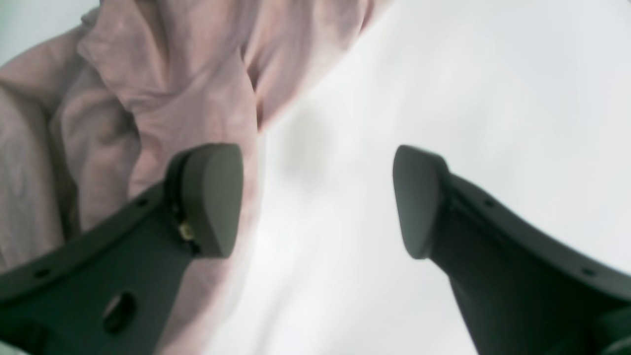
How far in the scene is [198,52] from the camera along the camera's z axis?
20.3 centimetres

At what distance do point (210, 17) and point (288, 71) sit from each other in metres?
0.07

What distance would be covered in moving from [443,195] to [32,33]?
0.36 metres

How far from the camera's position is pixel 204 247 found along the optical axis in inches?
3.29

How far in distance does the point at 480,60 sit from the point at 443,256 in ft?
0.70

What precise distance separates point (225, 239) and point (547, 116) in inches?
10.05

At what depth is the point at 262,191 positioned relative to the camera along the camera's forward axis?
0.21 metres

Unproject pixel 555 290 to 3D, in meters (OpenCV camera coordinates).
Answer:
(0.044, 0.021, 0.049)

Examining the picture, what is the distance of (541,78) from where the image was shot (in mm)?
218

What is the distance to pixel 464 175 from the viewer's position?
205 millimetres

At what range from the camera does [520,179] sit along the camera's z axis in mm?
202

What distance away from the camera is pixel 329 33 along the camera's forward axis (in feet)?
0.70

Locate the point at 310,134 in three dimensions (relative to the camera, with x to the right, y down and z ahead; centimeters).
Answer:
(-0.5, -3.5, 21.7)

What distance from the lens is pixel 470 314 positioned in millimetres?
70

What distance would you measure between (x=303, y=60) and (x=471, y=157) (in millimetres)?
150

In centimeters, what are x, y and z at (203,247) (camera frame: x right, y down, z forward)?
(-3.5, 2.2, 8.3)

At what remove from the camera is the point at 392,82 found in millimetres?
223

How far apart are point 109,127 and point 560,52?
0.37 metres
